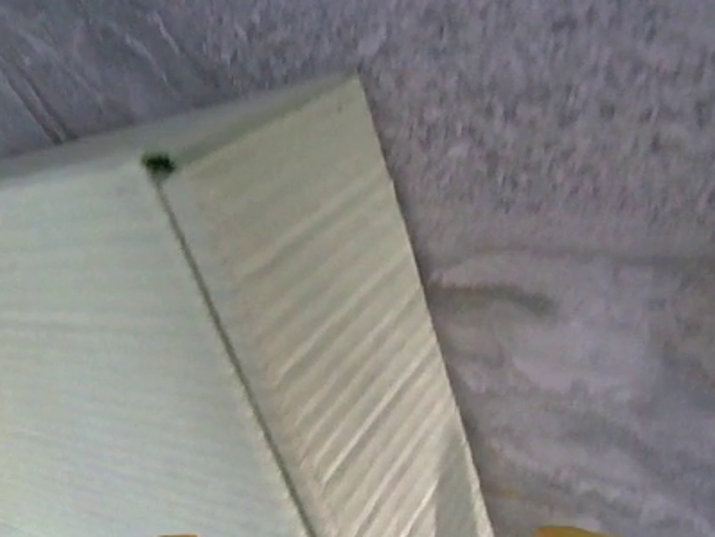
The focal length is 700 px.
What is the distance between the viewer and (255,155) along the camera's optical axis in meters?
0.090

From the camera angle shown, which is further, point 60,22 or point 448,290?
point 60,22

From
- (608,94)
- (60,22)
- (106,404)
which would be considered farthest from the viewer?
(60,22)

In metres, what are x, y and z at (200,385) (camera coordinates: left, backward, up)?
(0.022, -0.096, -0.016)

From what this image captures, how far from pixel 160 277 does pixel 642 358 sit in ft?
0.235

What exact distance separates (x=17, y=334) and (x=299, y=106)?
0.219 feet

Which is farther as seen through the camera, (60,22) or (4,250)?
(60,22)

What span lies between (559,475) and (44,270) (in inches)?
3.72

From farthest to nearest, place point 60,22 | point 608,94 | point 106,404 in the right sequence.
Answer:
1. point 60,22
2. point 106,404
3. point 608,94

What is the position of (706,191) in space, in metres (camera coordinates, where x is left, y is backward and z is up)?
(-0.045, -0.090, 0.010)

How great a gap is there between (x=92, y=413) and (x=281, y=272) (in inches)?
2.05

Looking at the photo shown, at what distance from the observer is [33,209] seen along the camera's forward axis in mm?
99

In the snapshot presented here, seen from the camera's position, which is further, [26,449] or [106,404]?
[26,449]

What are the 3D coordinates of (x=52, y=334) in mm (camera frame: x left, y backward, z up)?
(50, -115, -11)

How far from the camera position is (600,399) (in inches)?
4.48

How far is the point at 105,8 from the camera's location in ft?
0.438

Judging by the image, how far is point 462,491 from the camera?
131 millimetres

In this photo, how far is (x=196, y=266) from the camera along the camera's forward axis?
0.282 feet

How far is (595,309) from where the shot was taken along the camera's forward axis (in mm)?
107

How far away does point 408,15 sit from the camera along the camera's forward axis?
10.1 centimetres

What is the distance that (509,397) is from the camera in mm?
125

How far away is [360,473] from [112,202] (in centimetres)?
5.2

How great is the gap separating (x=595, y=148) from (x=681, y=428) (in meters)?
0.047
